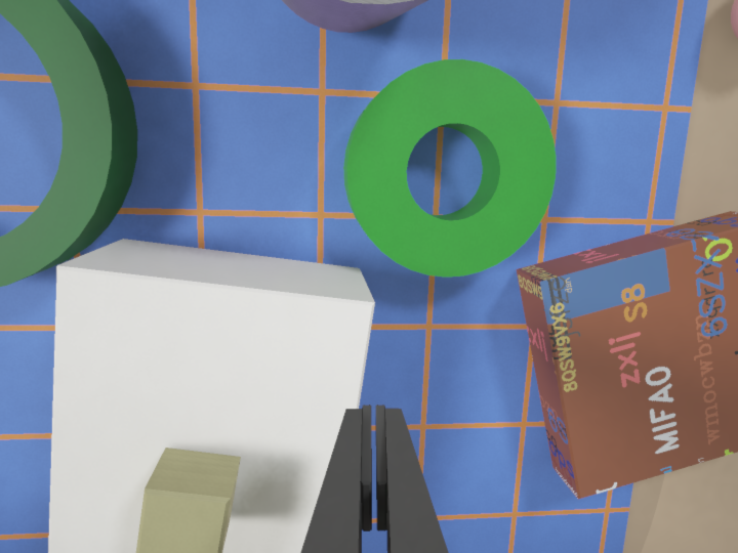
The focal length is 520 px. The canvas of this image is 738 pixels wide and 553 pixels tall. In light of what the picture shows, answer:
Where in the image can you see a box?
[199,385]

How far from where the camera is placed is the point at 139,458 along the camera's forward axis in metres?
0.150

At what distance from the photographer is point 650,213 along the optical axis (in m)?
0.205

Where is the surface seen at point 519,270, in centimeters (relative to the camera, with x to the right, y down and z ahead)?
(5.8, -0.2, 20.0)

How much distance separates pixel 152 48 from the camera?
174 mm

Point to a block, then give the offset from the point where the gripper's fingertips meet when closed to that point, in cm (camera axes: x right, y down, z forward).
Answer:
(188,503), offset (-4.7, 2.2, 1.2)

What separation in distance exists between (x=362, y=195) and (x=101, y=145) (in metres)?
0.080

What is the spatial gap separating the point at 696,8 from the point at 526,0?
6.4 centimetres

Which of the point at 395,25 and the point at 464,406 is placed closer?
the point at 395,25

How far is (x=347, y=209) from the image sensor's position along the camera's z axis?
192 millimetres

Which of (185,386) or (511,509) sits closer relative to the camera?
(185,386)

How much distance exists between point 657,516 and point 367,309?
0.621 feet

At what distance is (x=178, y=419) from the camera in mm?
149

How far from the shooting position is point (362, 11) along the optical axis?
0.392 ft

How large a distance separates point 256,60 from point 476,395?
152mm

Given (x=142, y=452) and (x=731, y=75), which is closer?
(x=142, y=452)

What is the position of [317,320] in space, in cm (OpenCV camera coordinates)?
(-1.5, 1.2, 14.7)

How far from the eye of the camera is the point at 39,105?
174 mm

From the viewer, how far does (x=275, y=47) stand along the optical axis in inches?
7.01
